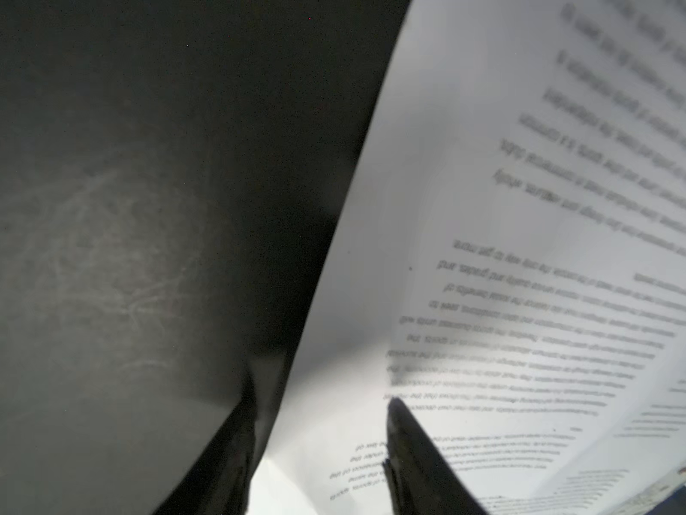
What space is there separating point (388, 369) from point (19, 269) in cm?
10.3

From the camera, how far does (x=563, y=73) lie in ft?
0.230

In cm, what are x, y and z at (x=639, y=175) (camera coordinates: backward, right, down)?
(-9.1, 8.7, -2.3)

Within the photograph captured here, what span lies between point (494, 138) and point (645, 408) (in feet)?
0.643

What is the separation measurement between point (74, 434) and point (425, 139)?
12.5cm

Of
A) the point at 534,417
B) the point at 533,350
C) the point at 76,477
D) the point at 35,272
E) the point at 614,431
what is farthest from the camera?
the point at 614,431

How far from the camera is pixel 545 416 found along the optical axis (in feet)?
0.493

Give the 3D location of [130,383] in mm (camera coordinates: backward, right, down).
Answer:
(-78, -60, 33)

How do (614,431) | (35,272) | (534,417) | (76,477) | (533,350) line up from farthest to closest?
(614,431) > (534,417) > (533,350) > (76,477) > (35,272)

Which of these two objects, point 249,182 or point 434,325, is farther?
point 434,325

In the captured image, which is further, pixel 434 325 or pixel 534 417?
pixel 534 417

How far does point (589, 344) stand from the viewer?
0.129 meters

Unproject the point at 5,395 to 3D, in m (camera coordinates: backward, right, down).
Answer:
(-0.070, -0.088, 0.034)

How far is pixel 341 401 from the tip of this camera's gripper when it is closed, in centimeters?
1.3

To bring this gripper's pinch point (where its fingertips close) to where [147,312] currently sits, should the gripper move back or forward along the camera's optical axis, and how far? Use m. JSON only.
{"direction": "back", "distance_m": 0.025}

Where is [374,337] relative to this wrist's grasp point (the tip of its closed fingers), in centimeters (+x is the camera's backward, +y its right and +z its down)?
(0.0, 1.7, -2.4)

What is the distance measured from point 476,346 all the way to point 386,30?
0.099 m

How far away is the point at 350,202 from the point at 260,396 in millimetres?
66

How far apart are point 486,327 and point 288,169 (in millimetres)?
88

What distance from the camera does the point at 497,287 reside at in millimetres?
99

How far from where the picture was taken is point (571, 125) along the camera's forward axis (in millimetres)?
77

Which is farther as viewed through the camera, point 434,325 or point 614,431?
point 614,431

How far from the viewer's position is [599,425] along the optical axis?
17.1 centimetres

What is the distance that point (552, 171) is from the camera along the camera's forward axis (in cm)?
8.3

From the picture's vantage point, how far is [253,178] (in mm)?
62

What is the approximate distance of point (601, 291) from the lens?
0.113 metres

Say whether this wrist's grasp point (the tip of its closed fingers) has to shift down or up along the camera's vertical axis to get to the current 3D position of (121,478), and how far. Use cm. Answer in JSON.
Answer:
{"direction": "down", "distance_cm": 2.2}
